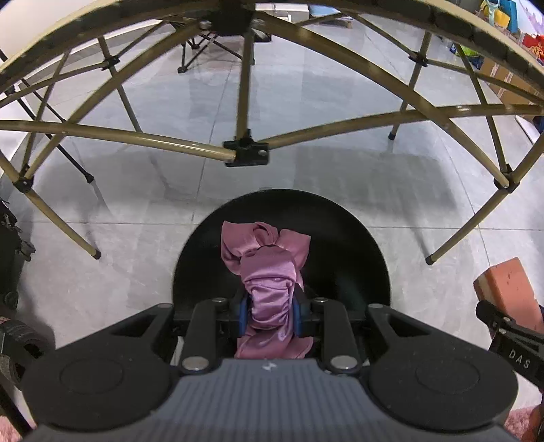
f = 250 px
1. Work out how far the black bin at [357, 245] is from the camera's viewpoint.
0.280 m
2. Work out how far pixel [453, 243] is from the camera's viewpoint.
0.432 m
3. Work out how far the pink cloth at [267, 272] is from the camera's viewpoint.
0.138 m
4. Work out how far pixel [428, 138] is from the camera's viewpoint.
0.742 m
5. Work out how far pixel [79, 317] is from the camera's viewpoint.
0.458 m
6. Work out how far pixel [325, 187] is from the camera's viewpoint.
0.628 m
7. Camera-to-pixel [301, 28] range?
0.137 m
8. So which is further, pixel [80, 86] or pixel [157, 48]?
pixel [80, 86]
